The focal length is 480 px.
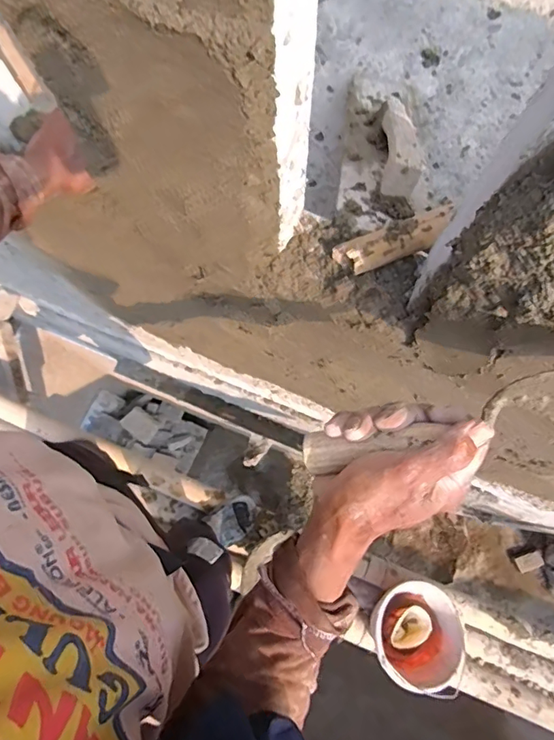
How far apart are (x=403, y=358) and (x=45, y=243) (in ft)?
1.91

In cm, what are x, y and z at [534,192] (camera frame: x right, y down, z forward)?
(14.5, -10.0, 27.0)

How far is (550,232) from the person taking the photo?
26.4 centimetres

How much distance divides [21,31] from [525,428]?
2.256ft

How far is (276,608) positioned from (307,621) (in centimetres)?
2.6

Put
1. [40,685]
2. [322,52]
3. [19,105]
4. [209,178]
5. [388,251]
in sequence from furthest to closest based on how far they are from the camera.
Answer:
[322,52] → [19,105] → [388,251] → [209,178] → [40,685]

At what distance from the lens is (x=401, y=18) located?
891 millimetres

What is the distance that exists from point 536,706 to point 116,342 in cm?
172.5

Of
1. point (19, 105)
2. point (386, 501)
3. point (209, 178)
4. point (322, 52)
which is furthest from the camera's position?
point (322, 52)

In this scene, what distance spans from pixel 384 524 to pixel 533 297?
185mm

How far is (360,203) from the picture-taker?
571mm

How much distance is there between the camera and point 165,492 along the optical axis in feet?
4.71

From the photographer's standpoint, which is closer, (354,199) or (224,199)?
(224,199)

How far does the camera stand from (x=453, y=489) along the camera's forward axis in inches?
13.56

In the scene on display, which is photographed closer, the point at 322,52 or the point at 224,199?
the point at 224,199

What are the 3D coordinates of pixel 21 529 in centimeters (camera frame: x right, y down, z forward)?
(-15.5, 9.6, 29.0)

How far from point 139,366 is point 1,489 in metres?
1.78

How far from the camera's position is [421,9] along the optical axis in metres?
0.90

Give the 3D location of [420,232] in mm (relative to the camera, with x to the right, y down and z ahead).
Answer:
(152, -146, 508)

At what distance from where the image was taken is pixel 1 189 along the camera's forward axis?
46.7 centimetres

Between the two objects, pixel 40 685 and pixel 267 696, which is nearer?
pixel 40 685

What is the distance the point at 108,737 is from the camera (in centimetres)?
24.6

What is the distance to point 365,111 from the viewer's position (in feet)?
2.40
